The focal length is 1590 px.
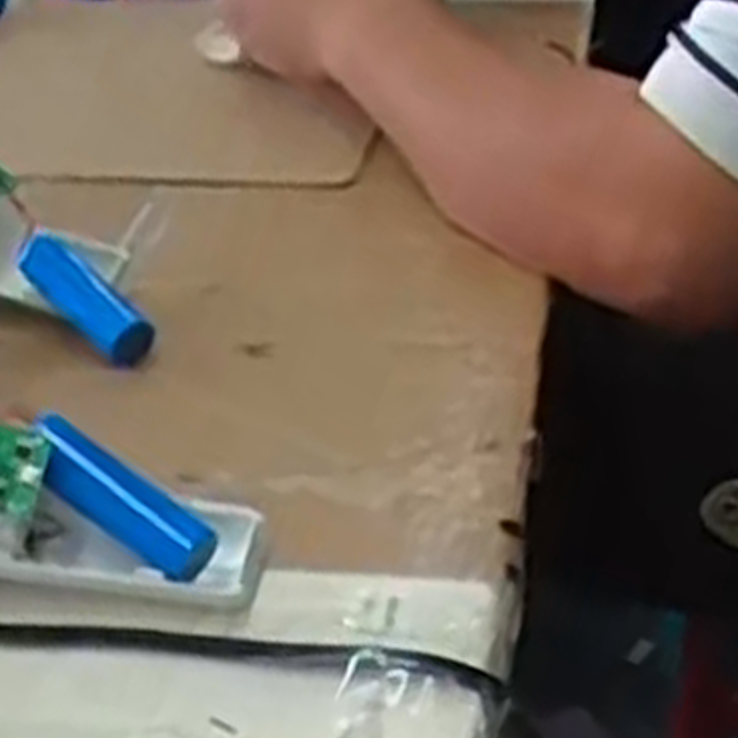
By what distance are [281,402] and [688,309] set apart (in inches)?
6.94

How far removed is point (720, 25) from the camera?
2.032 ft

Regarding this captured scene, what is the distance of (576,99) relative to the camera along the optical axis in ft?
2.28

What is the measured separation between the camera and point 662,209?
0.64 meters

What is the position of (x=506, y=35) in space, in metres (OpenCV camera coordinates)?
(0.079, -0.193, 0.922)

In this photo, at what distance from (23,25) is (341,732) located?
0.71m

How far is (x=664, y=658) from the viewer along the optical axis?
4.746 feet

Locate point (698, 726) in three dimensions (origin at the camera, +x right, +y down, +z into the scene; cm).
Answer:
(24.0, 26.0, 115.9)

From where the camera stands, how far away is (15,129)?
100.9 cm

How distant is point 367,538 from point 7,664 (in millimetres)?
132

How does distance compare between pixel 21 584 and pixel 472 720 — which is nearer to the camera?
pixel 472 720

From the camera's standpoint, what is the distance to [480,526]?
0.54 m

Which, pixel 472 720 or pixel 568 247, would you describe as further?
pixel 568 247

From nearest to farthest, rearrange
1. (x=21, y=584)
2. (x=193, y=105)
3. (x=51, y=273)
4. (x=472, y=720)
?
(x=472, y=720)
(x=21, y=584)
(x=51, y=273)
(x=193, y=105)

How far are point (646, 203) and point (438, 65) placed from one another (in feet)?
0.50

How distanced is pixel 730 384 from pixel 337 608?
0.33 meters

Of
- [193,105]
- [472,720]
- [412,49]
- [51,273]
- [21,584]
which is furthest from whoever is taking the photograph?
[193,105]

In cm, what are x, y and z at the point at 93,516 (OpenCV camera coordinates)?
(-9.0, 4.8, 51.8)

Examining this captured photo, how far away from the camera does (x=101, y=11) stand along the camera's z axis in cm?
100.6

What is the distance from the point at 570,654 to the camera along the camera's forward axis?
1.43 metres

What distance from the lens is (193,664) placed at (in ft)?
1.60

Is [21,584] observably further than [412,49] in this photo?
No

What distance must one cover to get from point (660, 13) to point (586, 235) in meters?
0.42
